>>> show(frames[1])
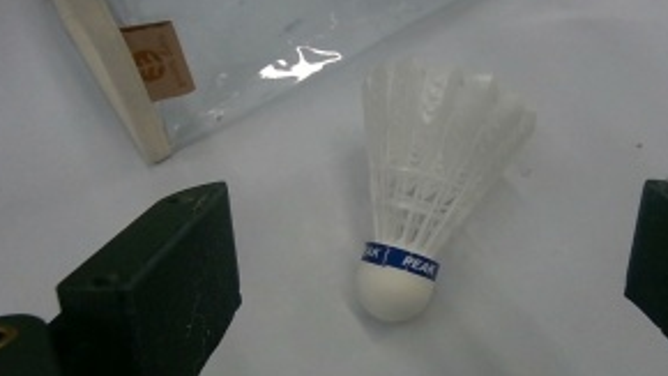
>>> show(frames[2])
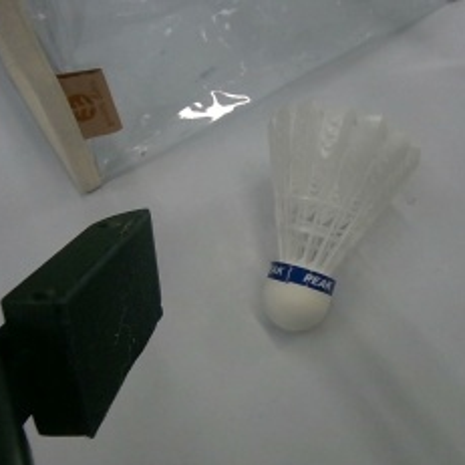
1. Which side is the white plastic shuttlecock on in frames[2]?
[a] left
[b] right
b
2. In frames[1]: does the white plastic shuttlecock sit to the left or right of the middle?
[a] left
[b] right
b
